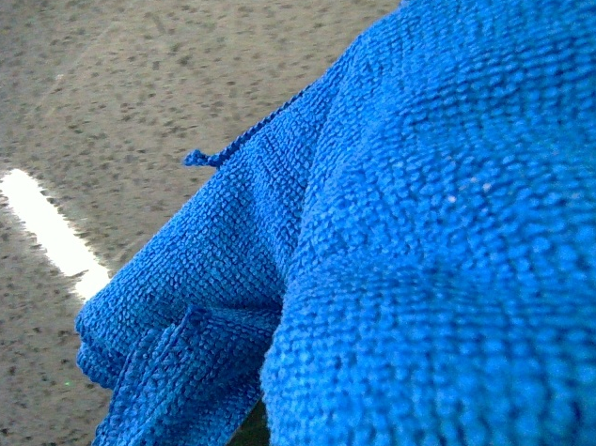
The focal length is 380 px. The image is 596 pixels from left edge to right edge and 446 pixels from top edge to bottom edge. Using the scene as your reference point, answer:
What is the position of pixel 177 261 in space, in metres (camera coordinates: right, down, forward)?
(-0.030, 0.009, 0.091)

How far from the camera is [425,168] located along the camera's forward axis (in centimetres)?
6.0

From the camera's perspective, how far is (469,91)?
62 mm

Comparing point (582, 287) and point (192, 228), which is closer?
point (582, 287)

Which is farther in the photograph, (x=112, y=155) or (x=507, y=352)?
(x=112, y=155)

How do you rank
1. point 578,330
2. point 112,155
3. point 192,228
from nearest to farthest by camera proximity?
point 578,330, point 192,228, point 112,155

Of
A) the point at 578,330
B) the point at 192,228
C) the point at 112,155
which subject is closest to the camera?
the point at 578,330

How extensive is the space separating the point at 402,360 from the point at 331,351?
0.036 ft

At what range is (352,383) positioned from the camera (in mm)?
54

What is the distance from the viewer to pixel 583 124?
0.060 meters

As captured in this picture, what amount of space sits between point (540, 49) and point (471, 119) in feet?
0.051

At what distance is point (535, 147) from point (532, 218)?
0.041 ft

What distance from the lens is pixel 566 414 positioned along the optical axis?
46 mm

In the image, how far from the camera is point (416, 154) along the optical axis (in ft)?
0.201

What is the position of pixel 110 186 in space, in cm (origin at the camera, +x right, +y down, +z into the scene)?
(-6.3, -1.2, 12.6)

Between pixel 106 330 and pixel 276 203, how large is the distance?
59 millimetres

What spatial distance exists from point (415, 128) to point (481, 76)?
0.044 ft

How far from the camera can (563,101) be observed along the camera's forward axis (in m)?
0.061

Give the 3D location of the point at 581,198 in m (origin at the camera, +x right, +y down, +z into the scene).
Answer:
(0.042, -0.004, 0.054)

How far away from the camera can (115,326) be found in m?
0.097

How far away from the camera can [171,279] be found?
9.1 cm

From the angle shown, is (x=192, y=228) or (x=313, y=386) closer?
(x=313, y=386)

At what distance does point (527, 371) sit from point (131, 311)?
8.5cm
